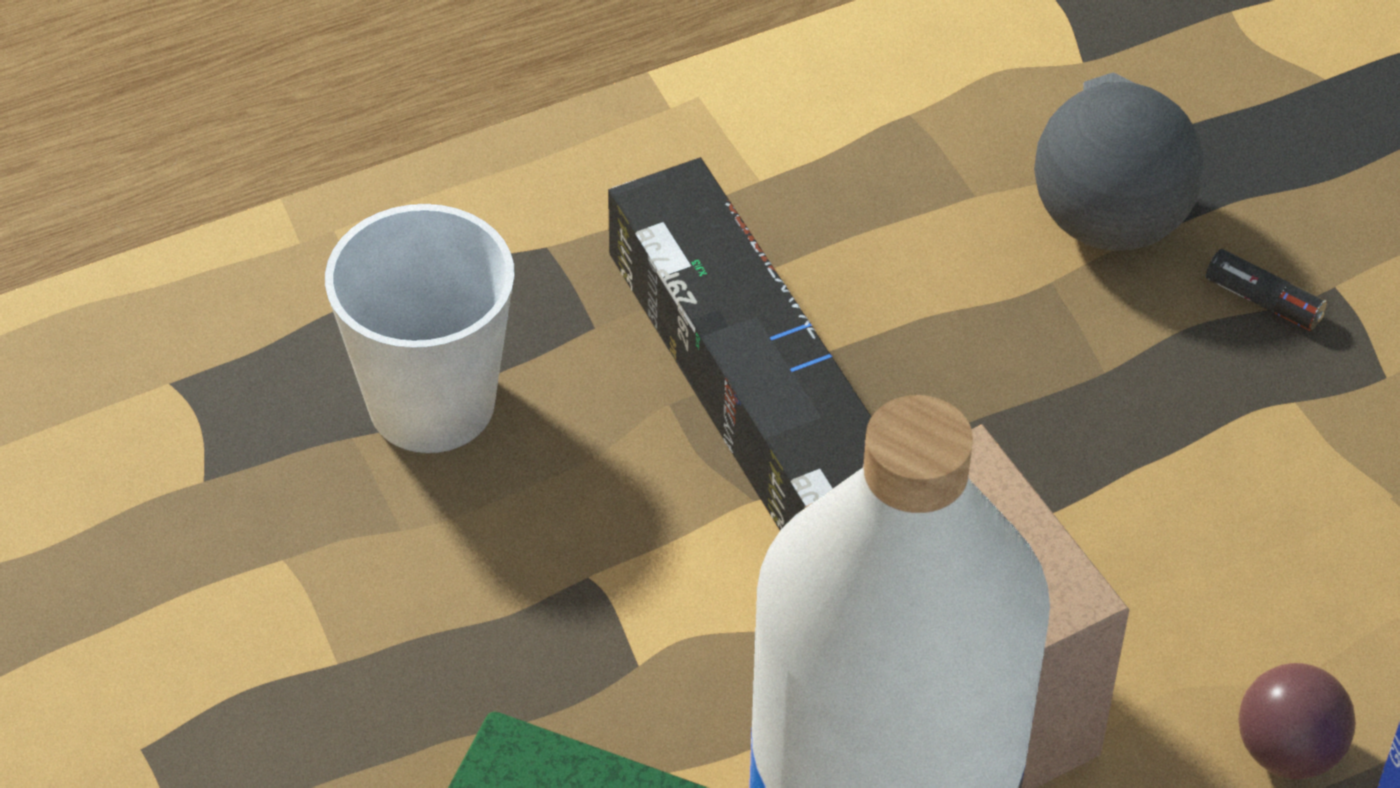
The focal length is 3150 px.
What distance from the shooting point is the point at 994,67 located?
4.633ft

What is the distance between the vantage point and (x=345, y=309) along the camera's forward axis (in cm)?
124.3

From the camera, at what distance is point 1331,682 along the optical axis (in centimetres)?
116.0

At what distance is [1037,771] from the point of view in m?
1.166

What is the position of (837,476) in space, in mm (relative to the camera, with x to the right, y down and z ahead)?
(53, 32, 1214)

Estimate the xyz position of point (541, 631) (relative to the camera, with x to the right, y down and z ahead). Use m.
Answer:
(-0.061, 0.092, 1.219)

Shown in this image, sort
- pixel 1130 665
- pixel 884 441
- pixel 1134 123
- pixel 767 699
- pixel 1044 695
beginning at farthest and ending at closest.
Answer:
1. pixel 1134 123
2. pixel 1130 665
3. pixel 1044 695
4. pixel 767 699
5. pixel 884 441

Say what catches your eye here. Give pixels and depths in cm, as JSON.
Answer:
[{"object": "bottle", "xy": [899, 624], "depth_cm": 90.7}, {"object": "cup", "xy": [420, 299], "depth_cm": 127.9}]

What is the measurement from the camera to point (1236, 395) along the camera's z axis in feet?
4.249

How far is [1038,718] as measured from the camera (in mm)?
1135

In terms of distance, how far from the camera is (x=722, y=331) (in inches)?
49.57

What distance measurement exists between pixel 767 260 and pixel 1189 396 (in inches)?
7.19

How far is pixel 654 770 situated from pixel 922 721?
0.245 m

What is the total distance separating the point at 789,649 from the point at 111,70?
60.43 inches

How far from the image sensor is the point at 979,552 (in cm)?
90.8

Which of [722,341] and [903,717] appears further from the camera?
[722,341]

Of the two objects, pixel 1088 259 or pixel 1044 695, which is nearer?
pixel 1044 695

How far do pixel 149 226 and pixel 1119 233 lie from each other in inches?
43.74
